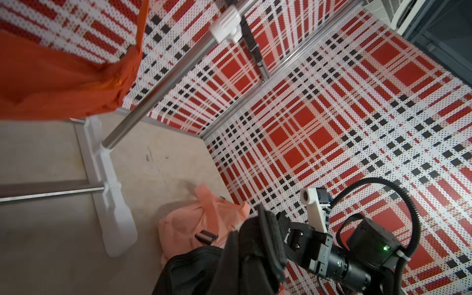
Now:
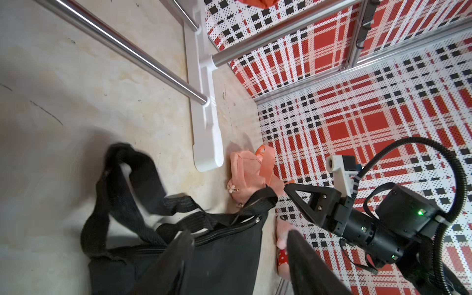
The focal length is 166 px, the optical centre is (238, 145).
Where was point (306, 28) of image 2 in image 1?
[209, 67]
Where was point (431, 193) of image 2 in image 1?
[367, 161]
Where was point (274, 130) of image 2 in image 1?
[227, 155]
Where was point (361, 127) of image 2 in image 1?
[295, 126]
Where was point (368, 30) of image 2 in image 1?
[259, 51]
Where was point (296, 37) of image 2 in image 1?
[205, 76]
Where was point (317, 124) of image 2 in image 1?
[260, 136]
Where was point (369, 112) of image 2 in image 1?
[297, 110]
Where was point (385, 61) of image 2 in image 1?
[293, 64]
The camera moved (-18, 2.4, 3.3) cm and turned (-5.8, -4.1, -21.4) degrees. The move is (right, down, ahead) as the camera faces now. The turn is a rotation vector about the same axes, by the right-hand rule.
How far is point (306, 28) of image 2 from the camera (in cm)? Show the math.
In image 1: (209, 67)
Lens distortion: small, but non-square pixels can throw off triangulation
Depth ≈ 57.0 cm
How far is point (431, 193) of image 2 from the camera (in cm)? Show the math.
In image 1: (367, 161)
Lens distortion: small
With the camera's turn undone = (367, 161) rotated by (5.8, 4.1, 21.4) degrees = (372, 195)
Shift in x = 372 - 431 = -59 px
Pixels from centre = 372 - 238 = 134 px
Depth = (focal length * move right - pixels from centre * move ahead) / shift = (166 * (-18) - 134 * 3.3) / (-59) = (-2988 - 442.2) / (-59) = -3430.2 / (-59) = 58.1 cm
